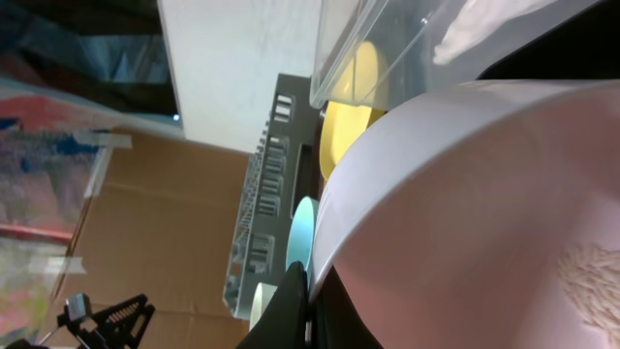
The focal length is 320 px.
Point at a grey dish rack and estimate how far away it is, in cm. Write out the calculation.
Position in the image: (276, 184)
Endpoints: (247, 319), (299, 77)
Size in the image = √((299 − 247)² + (319 − 77)²) = 248 px
Real size ≈ 45.8 cm
Depth = focal length × real size / size in the image = 320 × 45.8 / 248 = 59.1 cm
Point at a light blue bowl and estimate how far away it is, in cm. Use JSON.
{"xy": [304, 218], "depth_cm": 43.9}
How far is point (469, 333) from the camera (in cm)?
13.4
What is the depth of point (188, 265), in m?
1.074
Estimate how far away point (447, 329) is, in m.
0.135
